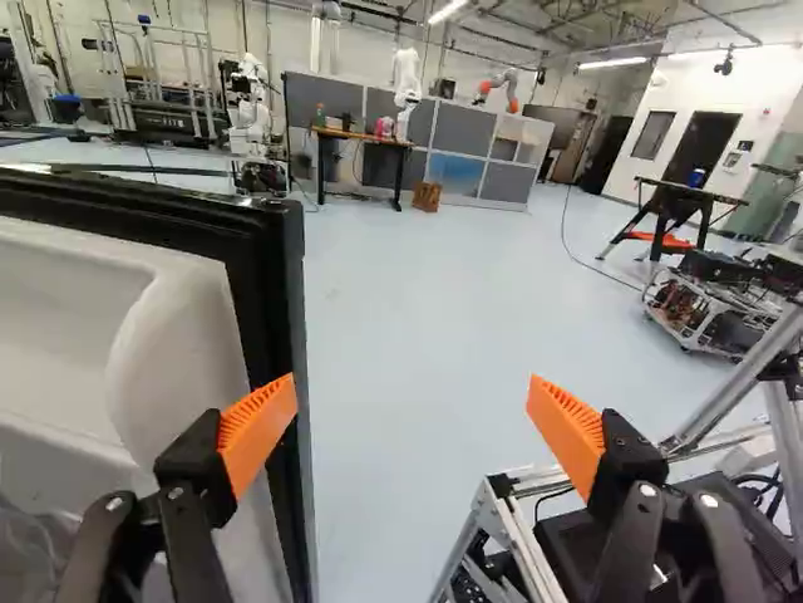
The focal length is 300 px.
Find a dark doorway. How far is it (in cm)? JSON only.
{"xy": [709, 131], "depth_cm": 520.9}
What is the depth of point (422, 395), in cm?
118.8
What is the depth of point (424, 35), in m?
6.170
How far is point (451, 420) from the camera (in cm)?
111.2
